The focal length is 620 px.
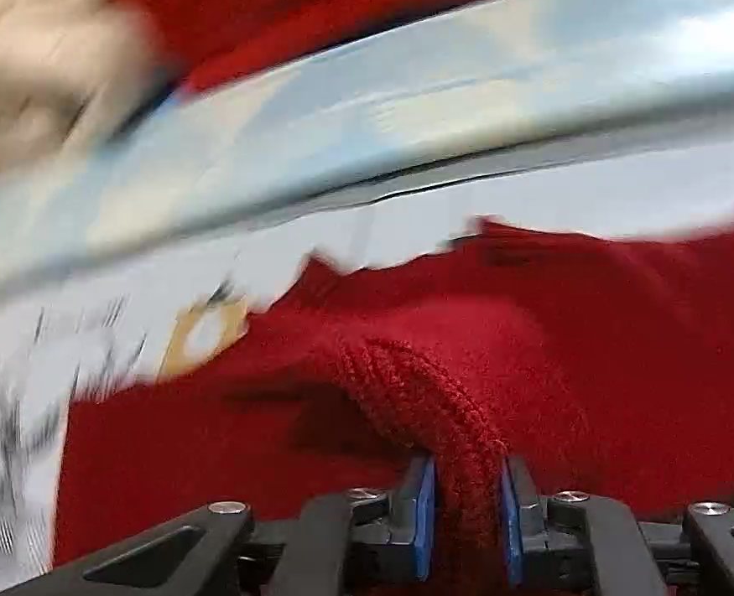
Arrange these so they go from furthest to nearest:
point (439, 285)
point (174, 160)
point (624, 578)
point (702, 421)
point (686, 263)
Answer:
point (174, 160)
point (439, 285)
point (686, 263)
point (702, 421)
point (624, 578)

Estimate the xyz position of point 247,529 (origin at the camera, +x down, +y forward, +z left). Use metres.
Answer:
(0.034, 0.089, 0.019)

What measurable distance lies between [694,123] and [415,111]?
0.695 feet

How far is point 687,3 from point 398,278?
0.37 m

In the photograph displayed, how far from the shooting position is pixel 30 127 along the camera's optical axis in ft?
2.48

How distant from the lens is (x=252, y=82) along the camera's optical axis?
0.68 metres

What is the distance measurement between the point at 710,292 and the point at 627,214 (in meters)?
0.09

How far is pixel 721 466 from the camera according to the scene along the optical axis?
0.671ft

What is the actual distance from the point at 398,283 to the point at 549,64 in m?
0.24

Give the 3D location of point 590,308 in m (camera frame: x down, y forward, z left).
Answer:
(0.004, 0.278, -0.103)

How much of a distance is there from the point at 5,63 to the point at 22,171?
0.602 ft

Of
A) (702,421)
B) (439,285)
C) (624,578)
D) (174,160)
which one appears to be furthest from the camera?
(174,160)

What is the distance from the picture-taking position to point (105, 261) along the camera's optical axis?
531mm

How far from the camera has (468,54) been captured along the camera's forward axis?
0.52 meters

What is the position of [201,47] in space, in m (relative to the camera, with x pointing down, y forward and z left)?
(-0.295, 0.691, 0.204)

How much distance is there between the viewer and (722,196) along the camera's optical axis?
0.31 meters

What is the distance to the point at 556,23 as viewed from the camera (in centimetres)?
50.3

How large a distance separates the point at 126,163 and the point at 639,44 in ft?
1.77

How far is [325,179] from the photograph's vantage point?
0.46 m

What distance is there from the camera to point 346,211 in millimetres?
431

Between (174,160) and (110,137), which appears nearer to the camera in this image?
(174,160)

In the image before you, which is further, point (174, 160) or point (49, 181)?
point (49, 181)

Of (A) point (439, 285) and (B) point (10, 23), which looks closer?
(A) point (439, 285)
